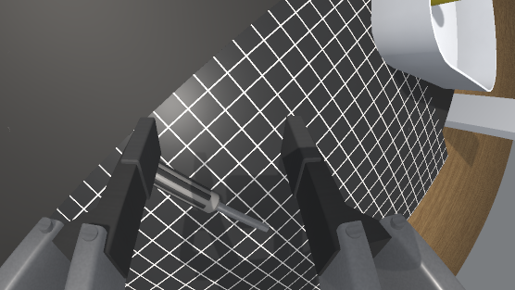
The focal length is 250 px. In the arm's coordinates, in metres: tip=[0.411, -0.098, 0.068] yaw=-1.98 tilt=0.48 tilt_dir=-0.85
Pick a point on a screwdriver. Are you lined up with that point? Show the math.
Screwdriver: pixel (198, 195)
Spot straight below the gripper: (197, 114)
Offset right in the picture ≈ -0.002 m
Offset up in the picture ≈ -0.055 m
Picture right, in the arm's axes = (cos(yaw), sin(yaw)) = (cos(-1.98), sin(-1.98)) = (-0.398, -0.917)
Picture up, in the arm's axes = (-sin(yaw), cos(yaw)) = (0.917, -0.398)
Move = offset right * picture right + offset up * picture up = -0.002 * (-0.398, -0.917) + (-0.055) * (0.917, -0.398) = (-0.050, 0.024) m
New position = tip + move = (0.411, -0.098) + (-0.050, 0.024) = (0.361, -0.074) m
Length of the move = sqrt((-0.050)^2 + 0.024^2) = 0.055 m
Lined up (within 0.02 m)? 0.055 >= 0.02, so no
